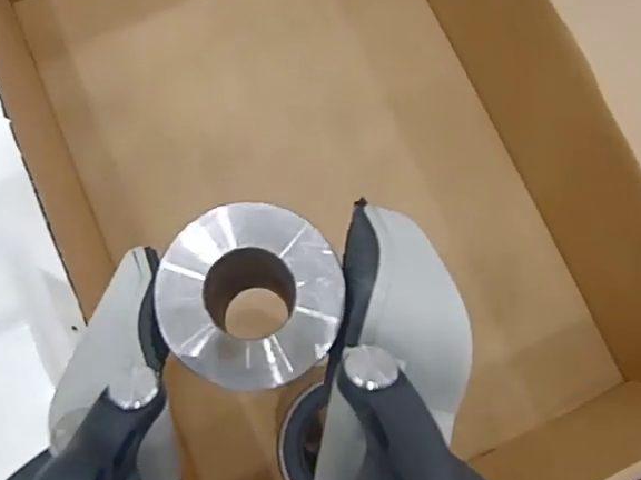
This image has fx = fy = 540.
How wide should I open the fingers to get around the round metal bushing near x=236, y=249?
Around 3.8 centimetres
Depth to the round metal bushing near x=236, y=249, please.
Around 11.0 centimetres
